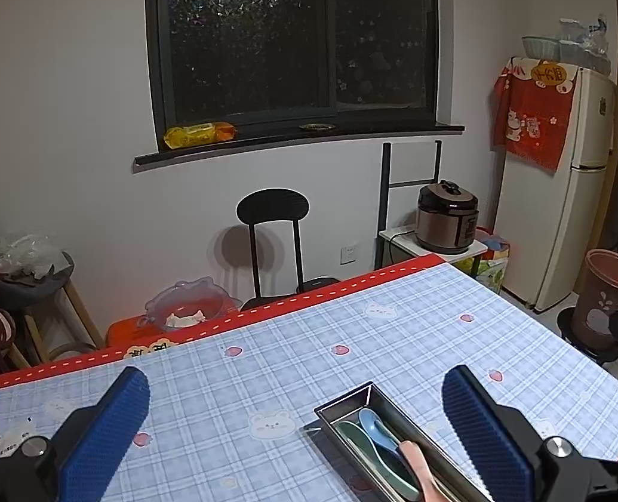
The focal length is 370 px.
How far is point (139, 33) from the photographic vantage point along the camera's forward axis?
38.26 inches

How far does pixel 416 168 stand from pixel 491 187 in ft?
2.33

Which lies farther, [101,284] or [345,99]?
[345,99]

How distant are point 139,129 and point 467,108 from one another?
1616 millimetres

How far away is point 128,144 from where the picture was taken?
3.621 ft

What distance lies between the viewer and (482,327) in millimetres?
646

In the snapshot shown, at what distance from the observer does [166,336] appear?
63.7 cm

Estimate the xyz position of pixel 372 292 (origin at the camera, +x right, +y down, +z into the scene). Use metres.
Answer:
(0.134, 0.086, 0.767)

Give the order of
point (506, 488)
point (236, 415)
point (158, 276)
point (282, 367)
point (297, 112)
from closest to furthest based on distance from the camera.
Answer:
point (506, 488)
point (236, 415)
point (282, 367)
point (158, 276)
point (297, 112)

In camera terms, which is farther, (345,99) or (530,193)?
(530,193)

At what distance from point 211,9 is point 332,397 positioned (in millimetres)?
1340

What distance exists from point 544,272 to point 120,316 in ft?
6.86

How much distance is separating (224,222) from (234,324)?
779 mm

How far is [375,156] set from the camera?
1603 mm

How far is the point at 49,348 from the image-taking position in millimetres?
1169

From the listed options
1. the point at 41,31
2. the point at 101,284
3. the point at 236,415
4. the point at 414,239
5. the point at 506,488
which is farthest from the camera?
the point at 414,239

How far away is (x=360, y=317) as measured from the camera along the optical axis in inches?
27.11

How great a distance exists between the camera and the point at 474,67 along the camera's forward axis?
1661 mm

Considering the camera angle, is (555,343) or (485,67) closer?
(555,343)

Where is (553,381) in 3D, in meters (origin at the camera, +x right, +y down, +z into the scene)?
(0.424, 0.218, 0.501)

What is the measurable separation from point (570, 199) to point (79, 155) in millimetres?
2134

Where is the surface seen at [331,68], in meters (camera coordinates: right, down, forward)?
(0.100, -0.795, 1.462)

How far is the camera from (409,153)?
66.45 inches
